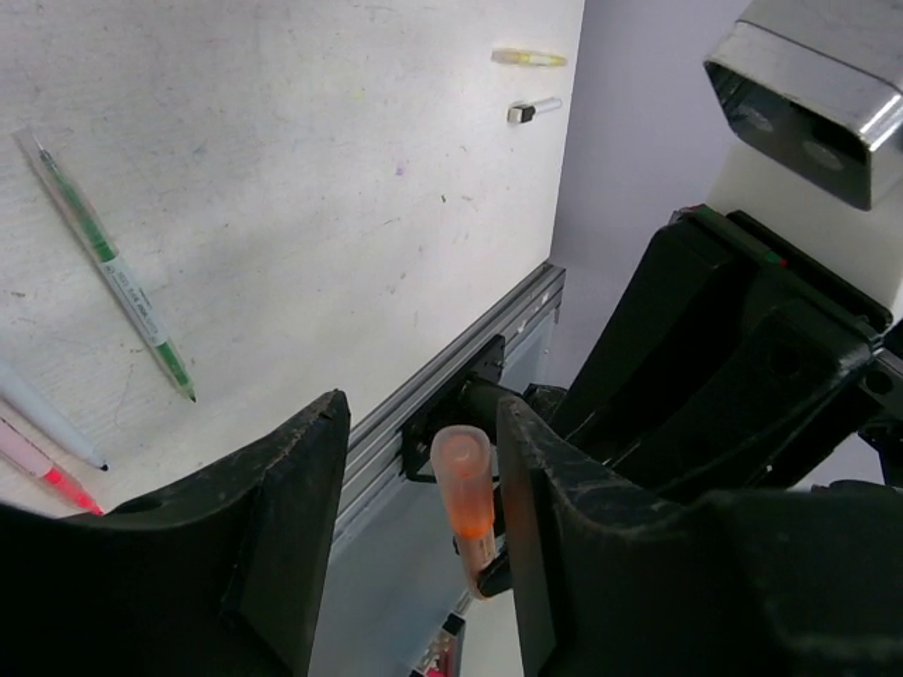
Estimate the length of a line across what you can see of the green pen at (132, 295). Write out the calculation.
Real size ~ 13.6 cm
Opposite edges: (23, 130), (194, 389)
Size in pixels = sqrt((194 - 23)**2 + (389 - 130)**2) = 310 px
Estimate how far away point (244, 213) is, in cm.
28.5
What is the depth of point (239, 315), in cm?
30.4
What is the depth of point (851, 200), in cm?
13.0
